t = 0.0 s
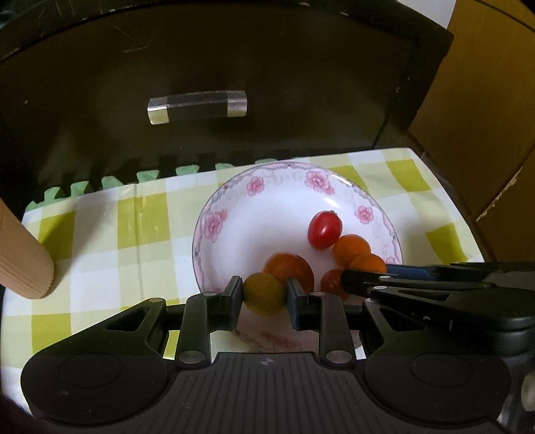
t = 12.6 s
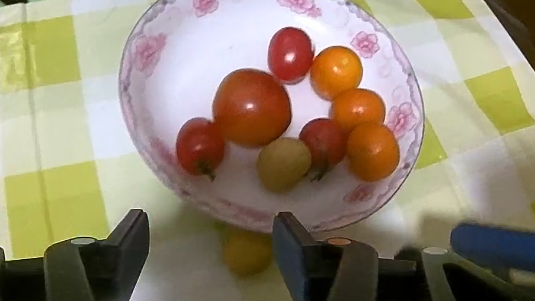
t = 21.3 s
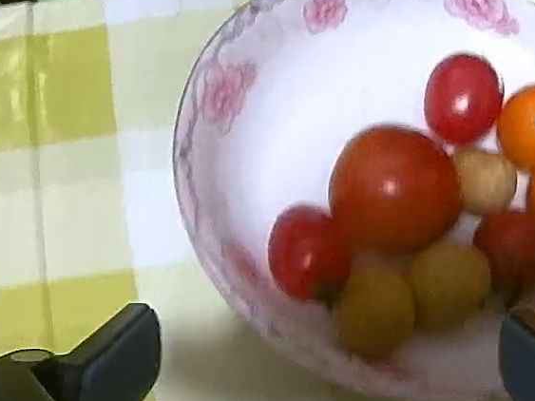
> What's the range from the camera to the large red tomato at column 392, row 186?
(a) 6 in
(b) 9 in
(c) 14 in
(b) 9 in
